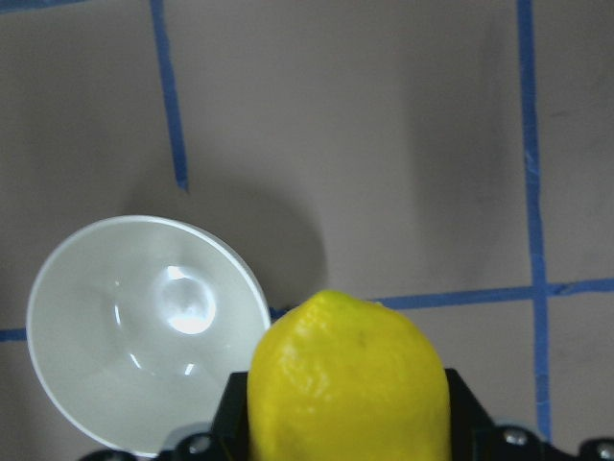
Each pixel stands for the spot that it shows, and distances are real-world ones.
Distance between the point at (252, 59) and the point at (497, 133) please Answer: 0.174 m.
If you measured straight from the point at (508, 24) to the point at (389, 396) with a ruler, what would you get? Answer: 0.267 m.
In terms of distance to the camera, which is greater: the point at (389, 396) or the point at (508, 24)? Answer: The point at (508, 24).
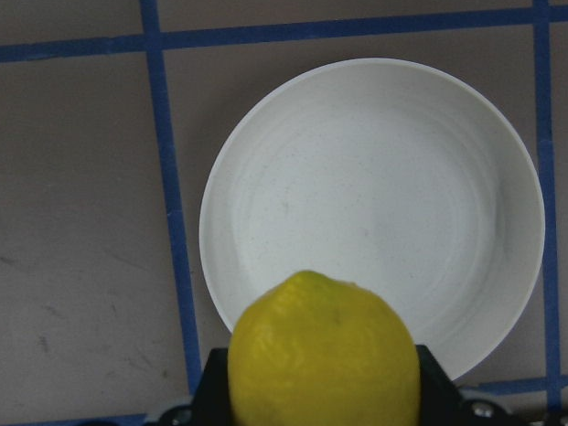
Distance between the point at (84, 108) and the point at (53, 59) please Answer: 0.033 m.
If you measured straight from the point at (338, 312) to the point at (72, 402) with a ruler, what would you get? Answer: 0.233 m.
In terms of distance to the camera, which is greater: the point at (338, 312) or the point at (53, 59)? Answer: The point at (53, 59).
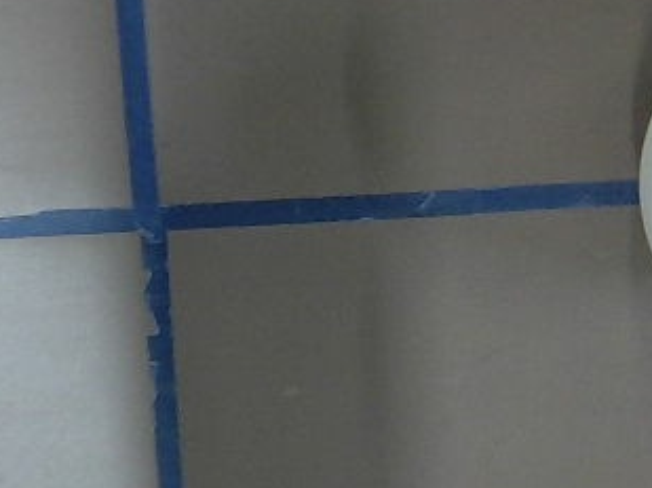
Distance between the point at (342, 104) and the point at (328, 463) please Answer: 0.144 m.
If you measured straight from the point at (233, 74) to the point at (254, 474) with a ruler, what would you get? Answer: 0.160 m.
